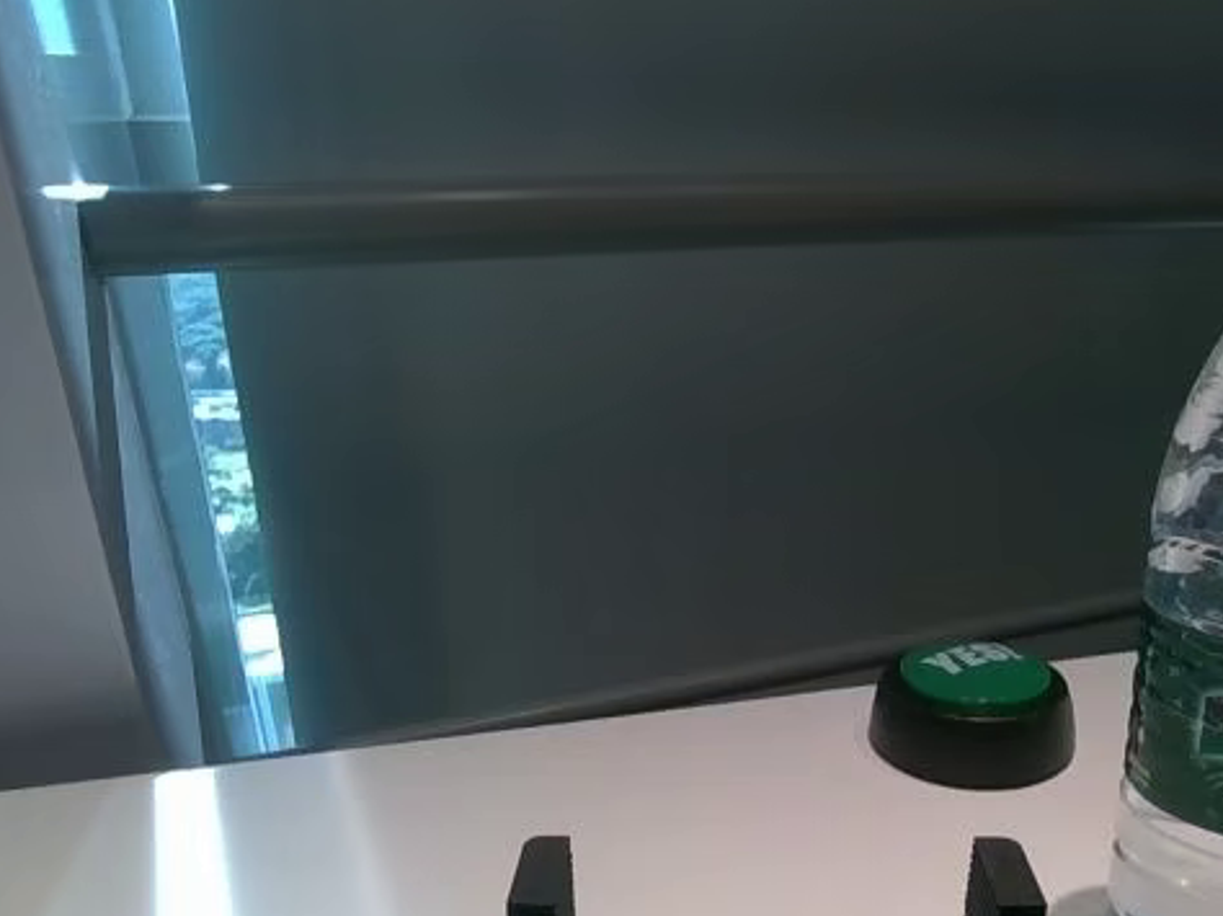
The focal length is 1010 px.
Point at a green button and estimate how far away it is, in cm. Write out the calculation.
Location: (976, 677)
Opposite edges: (904, 677), (1051, 677)
Apparent size = 1051 - 904 = 147 px
Real size ≈ 6.1 cm
Distance from the camera = focal length * real size / apparent size = 1010 * 6.1 / 147 = 41.9 cm
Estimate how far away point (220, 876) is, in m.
0.37
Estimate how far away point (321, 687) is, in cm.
92.8
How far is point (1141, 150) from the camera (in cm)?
100.8
